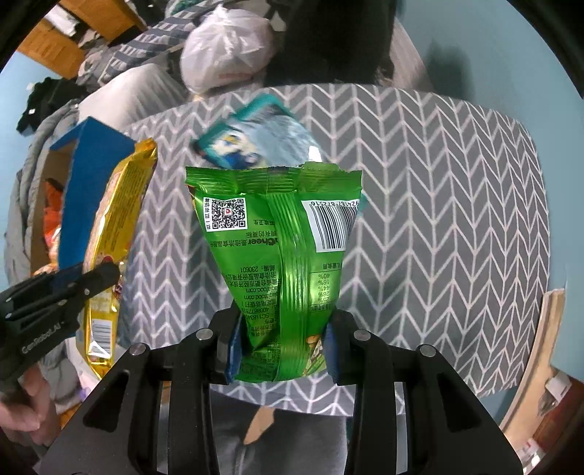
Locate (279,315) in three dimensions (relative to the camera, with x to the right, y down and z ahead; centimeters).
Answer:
(-0.1, 3.1, 8.4)

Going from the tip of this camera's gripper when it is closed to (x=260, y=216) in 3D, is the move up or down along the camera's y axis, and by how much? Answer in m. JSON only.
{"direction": "up", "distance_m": 0.043}

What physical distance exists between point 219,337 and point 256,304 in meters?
0.02

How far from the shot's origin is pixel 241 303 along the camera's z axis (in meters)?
0.08

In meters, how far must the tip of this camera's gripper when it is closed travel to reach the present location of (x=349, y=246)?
0.11

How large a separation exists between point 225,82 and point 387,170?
0.47 metres

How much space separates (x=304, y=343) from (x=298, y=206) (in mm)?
57

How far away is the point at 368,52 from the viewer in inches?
13.37

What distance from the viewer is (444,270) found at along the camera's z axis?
0.19m

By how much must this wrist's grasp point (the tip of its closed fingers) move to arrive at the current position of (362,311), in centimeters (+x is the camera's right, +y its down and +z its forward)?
(8.0, 4.0, 8.0)

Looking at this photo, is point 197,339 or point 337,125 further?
point 337,125

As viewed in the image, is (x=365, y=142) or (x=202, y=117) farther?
(x=202, y=117)

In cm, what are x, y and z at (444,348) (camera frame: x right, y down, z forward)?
(18.1, 12.6, 18.0)

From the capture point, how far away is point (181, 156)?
0.28 m

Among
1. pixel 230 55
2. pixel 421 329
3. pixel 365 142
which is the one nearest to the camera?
pixel 421 329

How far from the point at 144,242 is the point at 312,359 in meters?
0.29

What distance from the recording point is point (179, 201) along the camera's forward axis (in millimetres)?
270

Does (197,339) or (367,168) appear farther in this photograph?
(367,168)

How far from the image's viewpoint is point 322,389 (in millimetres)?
209

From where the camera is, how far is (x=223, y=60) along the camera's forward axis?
40.6cm

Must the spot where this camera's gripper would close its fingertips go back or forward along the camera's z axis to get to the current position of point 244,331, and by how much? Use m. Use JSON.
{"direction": "back", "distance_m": 0.041}

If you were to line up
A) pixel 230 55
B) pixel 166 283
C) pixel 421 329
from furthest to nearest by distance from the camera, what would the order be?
pixel 230 55 → pixel 166 283 → pixel 421 329

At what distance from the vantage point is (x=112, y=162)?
0.27 metres

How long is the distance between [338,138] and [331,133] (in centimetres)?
1.0

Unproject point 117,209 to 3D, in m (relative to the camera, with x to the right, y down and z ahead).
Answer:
(-0.141, -0.023, 0.153)

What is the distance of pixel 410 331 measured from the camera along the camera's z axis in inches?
7.65

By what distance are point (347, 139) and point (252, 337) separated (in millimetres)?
222
